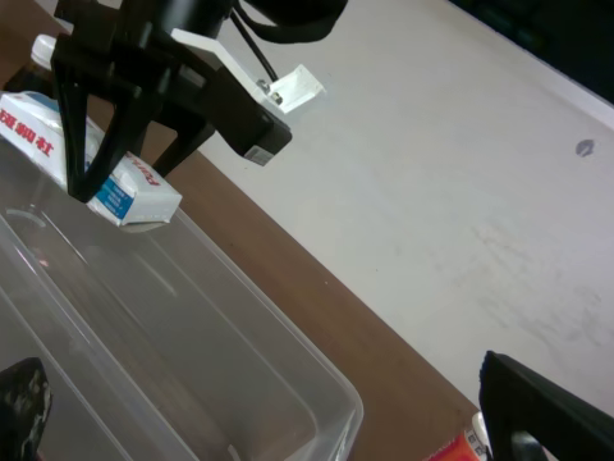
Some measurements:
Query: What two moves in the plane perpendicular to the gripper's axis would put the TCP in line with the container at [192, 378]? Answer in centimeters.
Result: 4.5 cm to the left / 16.3 cm down
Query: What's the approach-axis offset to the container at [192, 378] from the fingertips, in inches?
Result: about 6.6 in
